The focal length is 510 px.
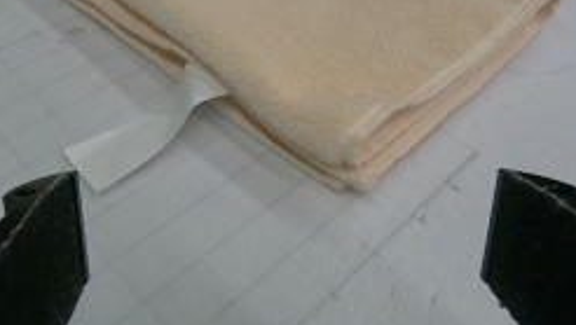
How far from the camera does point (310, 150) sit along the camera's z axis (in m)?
0.190

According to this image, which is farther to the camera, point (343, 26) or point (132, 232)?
point (343, 26)

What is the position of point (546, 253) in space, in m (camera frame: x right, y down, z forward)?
(0.043, 0.015, 0.090)

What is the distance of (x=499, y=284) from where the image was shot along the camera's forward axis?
10.2cm

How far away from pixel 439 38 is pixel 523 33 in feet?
0.195

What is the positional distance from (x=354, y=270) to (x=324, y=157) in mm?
41

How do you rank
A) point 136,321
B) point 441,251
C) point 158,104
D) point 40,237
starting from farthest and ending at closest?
point 158,104
point 441,251
point 136,321
point 40,237

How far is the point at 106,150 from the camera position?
0.196 m

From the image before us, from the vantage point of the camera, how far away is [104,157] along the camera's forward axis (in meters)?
0.194

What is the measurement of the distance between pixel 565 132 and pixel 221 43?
0.498ft

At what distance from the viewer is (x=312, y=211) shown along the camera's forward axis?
0.615 ft

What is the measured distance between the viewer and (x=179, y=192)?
0.612ft

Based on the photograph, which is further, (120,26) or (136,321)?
(120,26)

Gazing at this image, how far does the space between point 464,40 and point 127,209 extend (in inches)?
6.46

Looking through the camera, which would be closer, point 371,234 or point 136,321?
point 136,321

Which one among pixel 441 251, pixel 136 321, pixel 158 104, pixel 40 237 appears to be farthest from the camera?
pixel 158 104

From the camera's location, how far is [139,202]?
18.2cm

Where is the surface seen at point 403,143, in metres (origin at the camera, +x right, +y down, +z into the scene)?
(0.045, -0.007, 0.209)

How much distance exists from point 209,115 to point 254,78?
3.0 centimetres

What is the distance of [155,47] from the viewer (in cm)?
23.9

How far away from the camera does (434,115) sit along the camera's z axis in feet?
0.731

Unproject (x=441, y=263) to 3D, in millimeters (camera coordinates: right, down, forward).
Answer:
(51, 34, 178)

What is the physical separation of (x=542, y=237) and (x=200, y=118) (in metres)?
0.151
